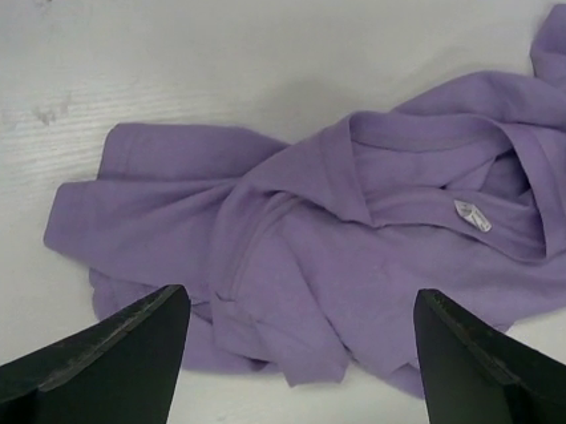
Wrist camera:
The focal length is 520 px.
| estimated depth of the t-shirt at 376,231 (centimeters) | 34 |
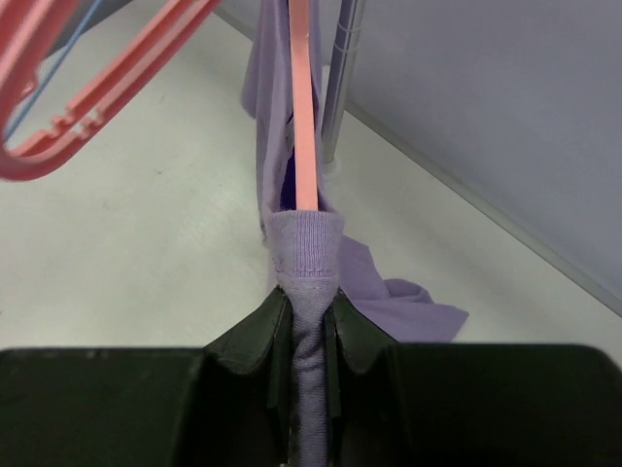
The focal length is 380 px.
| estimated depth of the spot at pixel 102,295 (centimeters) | 50 |
